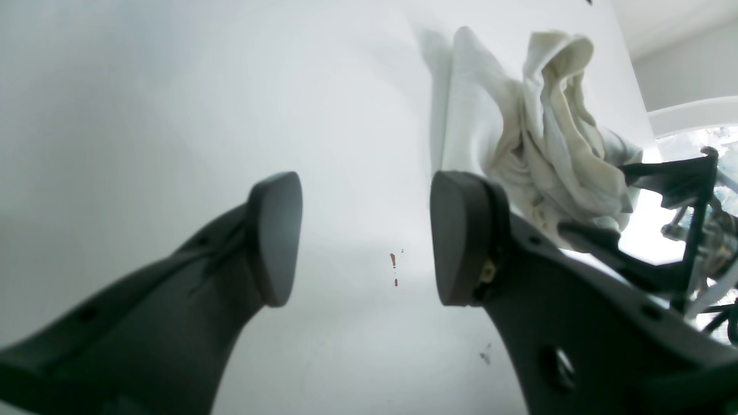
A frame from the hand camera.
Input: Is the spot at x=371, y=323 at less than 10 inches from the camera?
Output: yes
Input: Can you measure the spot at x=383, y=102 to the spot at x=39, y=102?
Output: around 7.8 inches
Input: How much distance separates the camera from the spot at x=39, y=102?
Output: around 5.3 inches
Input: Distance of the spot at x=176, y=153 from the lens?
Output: around 6.4 inches
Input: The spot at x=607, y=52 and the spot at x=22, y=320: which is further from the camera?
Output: the spot at x=607, y=52
